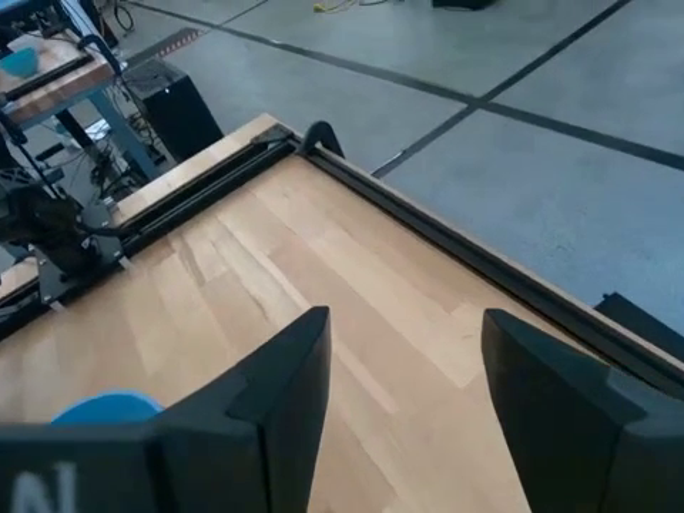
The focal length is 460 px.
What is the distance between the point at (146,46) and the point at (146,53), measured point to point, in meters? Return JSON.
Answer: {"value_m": 0.240}
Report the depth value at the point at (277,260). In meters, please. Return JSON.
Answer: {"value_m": 0.595}
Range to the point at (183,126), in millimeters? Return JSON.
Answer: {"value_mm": 2392}
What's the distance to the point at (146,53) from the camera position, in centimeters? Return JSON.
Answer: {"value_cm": 500.2}
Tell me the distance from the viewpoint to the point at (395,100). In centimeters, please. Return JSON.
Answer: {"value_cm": 259.3}
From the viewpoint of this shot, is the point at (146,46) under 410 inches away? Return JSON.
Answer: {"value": true}
